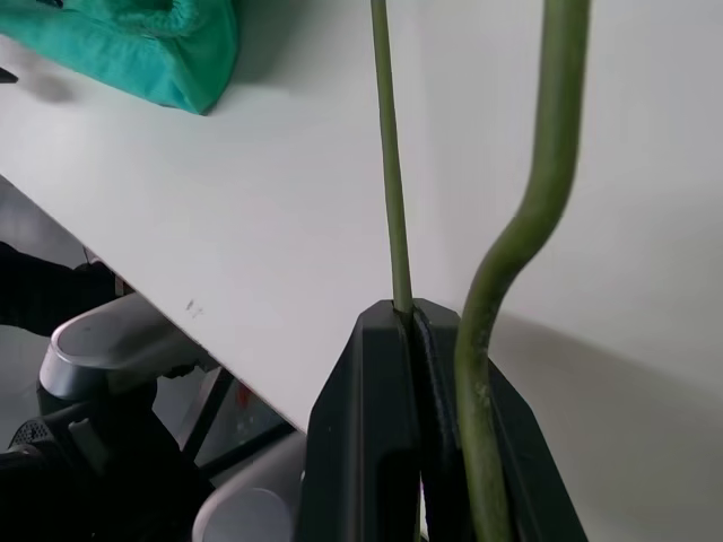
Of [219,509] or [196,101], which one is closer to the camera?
[196,101]

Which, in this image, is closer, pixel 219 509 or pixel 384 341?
pixel 384 341

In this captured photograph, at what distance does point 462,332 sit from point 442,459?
1.8cm

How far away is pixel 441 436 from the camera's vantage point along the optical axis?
2.47 inches

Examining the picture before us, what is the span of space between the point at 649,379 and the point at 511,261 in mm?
61

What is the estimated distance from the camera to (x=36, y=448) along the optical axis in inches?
11.85

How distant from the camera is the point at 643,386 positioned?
0.303ft

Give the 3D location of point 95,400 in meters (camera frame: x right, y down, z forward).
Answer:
(-0.211, 0.101, 0.359)

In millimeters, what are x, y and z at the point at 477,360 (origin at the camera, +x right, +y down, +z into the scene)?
(16, 12, 61)

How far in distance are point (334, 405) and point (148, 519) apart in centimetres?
31.3

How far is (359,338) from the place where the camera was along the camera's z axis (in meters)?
0.075

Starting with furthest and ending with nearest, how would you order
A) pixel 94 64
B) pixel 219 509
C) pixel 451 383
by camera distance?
1. pixel 219 509
2. pixel 94 64
3. pixel 451 383

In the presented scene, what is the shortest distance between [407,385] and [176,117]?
16.9cm

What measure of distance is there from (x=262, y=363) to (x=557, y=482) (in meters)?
0.106

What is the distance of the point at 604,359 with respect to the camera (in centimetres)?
9.6

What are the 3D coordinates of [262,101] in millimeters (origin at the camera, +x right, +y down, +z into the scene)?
(-35, -64, 165)

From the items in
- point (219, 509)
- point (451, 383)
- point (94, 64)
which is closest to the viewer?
point (451, 383)

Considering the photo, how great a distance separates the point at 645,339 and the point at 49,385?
0.438 metres

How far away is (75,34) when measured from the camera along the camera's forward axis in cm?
22.1

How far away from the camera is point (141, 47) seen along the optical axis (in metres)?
0.197

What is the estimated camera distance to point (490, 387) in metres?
0.066

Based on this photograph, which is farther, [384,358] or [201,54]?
[201,54]

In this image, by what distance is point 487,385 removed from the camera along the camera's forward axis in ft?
0.203
